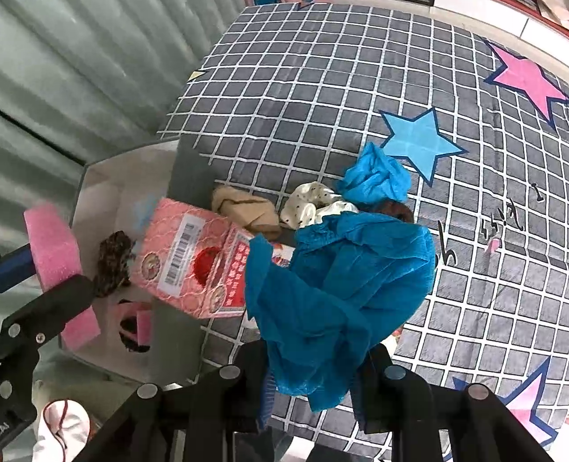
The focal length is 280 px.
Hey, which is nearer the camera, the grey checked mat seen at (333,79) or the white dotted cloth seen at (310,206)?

The white dotted cloth

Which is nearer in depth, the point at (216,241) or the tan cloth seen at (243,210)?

The point at (216,241)

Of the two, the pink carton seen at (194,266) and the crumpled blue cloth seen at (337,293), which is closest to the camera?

The crumpled blue cloth

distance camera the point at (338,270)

About 10.2 cm

